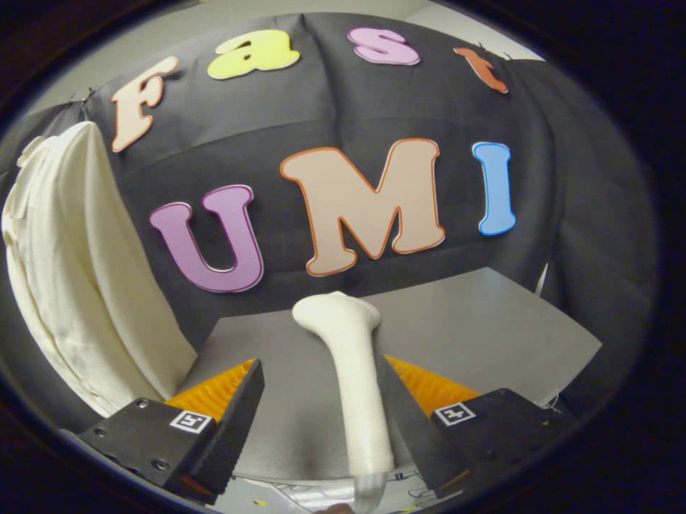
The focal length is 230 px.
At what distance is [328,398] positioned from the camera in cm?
21.2

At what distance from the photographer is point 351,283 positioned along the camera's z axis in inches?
23.76

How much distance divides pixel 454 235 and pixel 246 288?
589 millimetres

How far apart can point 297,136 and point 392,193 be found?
26.7 cm

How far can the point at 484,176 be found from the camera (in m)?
0.527

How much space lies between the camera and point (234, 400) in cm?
8.0

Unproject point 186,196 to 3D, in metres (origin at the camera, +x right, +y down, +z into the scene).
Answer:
(-0.378, -0.175, 0.451)

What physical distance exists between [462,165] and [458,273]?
1.189 feet

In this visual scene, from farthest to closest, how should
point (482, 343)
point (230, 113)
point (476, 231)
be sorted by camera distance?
point (476, 231)
point (230, 113)
point (482, 343)

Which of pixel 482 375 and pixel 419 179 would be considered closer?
pixel 482 375

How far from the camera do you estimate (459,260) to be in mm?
621

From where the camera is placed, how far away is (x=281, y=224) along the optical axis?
515 mm

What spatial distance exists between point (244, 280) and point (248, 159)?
13.60 inches

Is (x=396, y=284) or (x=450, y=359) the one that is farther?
(x=396, y=284)

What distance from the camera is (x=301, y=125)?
0.430m

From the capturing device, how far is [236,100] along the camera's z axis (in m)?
0.373

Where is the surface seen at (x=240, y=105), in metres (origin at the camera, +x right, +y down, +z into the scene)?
(-0.228, -0.414, 0.381)

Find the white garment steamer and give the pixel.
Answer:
(355, 379)
